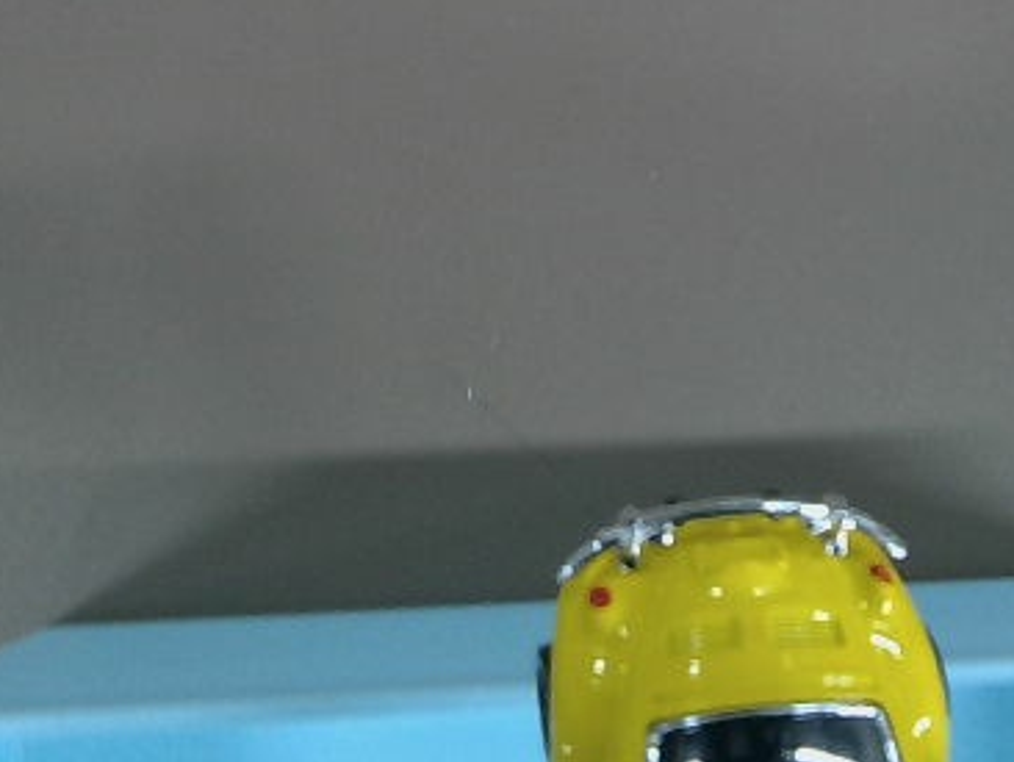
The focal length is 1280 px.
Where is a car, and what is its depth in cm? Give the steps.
Pixel: (746, 710)
Endpoints: (541, 707), (948, 707)
Span in pixels = 948 − 541 = 407 px
Physical span ≈ 4.9 cm
Depth = focal length × physical span ÷ span in pixels = 1280 × 4.9 ÷ 407 = 15.4 cm
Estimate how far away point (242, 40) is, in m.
0.34
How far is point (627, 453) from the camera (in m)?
0.34
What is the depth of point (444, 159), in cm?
34.1
